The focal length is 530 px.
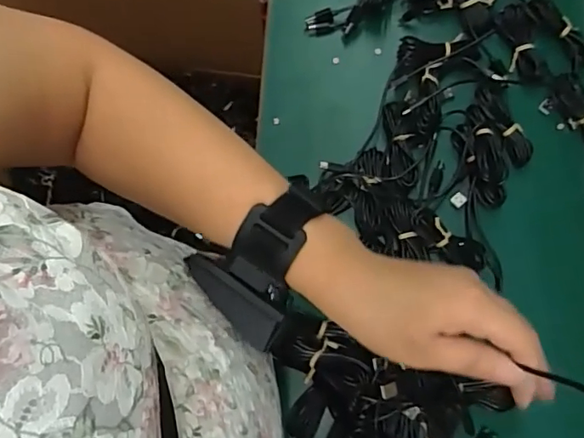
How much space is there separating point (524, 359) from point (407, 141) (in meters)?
0.294

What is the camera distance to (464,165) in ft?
1.748

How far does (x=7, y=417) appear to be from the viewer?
14.6 cm

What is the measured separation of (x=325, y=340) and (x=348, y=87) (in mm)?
267

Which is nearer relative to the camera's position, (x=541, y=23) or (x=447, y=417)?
(x=447, y=417)

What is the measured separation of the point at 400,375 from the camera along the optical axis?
455 millimetres

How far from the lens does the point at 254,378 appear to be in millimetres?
347

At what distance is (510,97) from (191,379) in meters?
0.441

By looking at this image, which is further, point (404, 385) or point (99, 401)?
point (404, 385)

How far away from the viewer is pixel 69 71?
27.9 centimetres

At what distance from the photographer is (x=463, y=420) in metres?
0.476

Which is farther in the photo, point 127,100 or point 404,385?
point 404,385

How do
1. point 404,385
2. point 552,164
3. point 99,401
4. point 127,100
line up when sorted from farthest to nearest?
point 552,164 → point 404,385 → point 127,100 → point 99,401

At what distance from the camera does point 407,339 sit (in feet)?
0.896

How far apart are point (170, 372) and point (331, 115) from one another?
1.155 feet

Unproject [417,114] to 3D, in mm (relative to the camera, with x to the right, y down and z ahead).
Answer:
(123, -102, 515)

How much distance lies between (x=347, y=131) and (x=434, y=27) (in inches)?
5.88

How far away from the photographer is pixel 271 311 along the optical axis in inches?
11.87

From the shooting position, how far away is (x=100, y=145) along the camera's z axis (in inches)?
11.31

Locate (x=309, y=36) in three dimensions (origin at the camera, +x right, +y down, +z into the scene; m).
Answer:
(0.020, -0.200, 0.585)

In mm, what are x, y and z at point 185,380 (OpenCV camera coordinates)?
(-60, 91, 297)

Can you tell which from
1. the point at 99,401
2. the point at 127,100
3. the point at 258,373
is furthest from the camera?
the point at 258,373

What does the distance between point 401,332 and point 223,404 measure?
0.114 m
